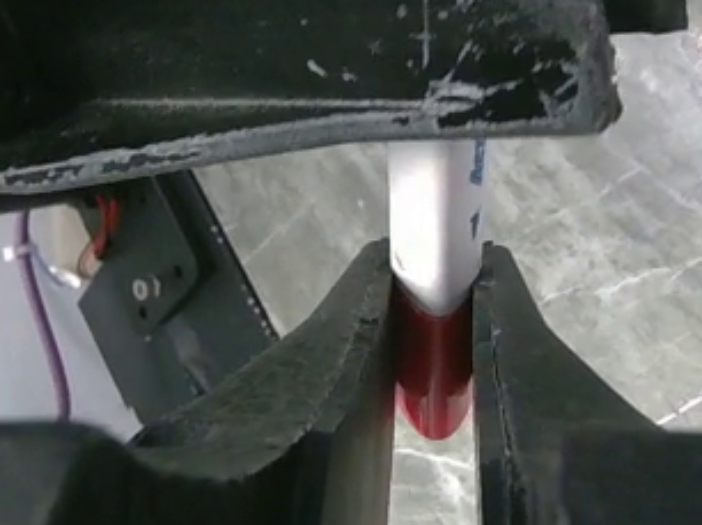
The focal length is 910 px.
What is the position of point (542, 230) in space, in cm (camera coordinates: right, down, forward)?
(6.3, -1.0, 29.5)

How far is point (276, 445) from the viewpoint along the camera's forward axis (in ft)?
0.241

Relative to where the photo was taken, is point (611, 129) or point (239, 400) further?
point (611, 129)

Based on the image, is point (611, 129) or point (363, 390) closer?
point (363, 390)

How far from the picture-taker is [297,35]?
0.092 metres

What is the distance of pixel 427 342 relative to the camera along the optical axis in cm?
12.7

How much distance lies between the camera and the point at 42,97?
0.114 m

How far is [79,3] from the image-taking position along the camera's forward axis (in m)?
0.104

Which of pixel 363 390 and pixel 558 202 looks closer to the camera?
pixel 363 390

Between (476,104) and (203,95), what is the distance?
3.4 centimetres

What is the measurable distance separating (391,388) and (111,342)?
1.282 ft

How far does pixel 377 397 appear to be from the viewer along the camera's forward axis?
111 millimetres

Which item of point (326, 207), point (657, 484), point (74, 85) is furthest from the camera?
point (326, 207)

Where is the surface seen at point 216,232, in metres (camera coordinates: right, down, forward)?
(-0.059, -0.014, 0.420)

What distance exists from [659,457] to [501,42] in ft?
0.183

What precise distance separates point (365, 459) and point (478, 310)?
0.076ft

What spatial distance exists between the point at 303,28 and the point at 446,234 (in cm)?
3.5

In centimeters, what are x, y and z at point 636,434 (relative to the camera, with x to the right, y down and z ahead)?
(1.1, 0.7, 3.4)

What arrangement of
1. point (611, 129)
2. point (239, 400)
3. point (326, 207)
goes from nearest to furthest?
point (239, 400)
point (611, 129)
point (326, 207)

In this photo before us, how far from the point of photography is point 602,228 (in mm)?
279

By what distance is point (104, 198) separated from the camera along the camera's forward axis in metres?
0.460

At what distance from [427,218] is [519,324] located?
0.018 m

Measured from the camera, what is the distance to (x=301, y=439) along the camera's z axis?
75 mm
